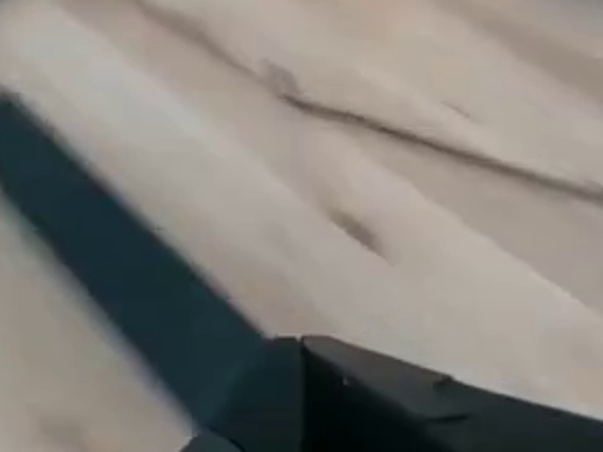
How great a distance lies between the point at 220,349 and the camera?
0.35 metres

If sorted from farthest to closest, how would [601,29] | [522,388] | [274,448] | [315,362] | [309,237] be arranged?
[601,29], [309,237], [522,388], [315,362], [274,448]

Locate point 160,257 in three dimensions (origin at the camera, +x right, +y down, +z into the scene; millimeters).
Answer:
(-80, 18, 389)

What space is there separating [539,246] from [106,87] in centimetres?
29.5

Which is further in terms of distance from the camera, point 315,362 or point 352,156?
point 352,156

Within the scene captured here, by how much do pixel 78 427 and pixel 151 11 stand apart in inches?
12.08

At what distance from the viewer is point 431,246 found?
364 millimetres

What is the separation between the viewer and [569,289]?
34.0 cm

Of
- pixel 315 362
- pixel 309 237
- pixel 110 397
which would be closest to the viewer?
pixel 315 362

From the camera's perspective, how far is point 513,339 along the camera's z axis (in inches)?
13.05

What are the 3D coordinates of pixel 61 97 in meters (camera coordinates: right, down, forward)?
(-0.168, -0.089, 0.475)

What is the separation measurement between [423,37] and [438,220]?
13.4 cm

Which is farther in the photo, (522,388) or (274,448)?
(522,388)

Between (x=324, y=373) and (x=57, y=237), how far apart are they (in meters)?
0.35

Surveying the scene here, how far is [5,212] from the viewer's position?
0.43 metres

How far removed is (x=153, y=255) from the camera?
1.281ft

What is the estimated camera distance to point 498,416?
74 mm

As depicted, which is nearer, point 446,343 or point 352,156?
point 446,343

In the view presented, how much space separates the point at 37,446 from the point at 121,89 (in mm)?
242

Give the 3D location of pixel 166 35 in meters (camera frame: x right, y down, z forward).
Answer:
(-0.096, -0.134, 0.490)

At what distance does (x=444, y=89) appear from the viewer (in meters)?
0.42

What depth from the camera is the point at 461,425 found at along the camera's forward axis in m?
0.07

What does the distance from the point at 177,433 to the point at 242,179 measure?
0.15 meters
